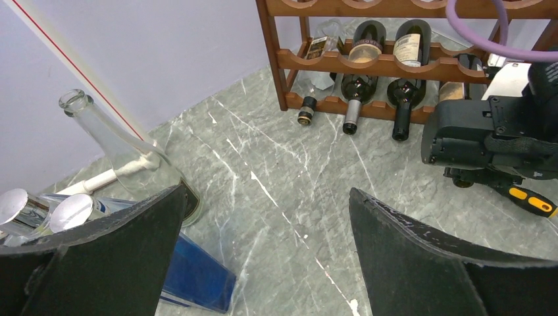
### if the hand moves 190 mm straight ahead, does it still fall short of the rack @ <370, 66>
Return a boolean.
True

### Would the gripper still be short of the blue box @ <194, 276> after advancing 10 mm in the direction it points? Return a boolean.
True

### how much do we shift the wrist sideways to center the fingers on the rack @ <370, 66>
165 mm right

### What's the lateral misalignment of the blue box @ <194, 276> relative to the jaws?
93 mm left

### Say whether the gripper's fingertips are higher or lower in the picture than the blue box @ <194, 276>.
Higher

